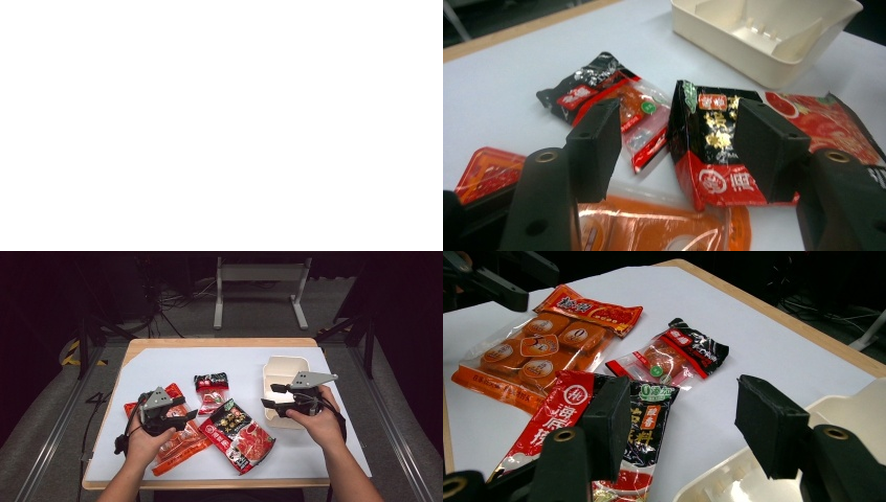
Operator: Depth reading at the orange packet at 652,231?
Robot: Roughly 172 mm from the viewpoint.
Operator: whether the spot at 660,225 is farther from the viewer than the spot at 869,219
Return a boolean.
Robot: True
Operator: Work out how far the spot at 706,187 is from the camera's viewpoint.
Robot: 194 mm.
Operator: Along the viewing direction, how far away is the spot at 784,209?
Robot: It's about 208 mm away.
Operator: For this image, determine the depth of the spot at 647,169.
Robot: Roughly 225 mm.
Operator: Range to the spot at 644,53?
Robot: Depth: 352 mm.
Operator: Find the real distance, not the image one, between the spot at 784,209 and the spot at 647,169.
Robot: It's about 133 mm.
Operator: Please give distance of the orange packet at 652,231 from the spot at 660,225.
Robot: My estimate is 8 mm.
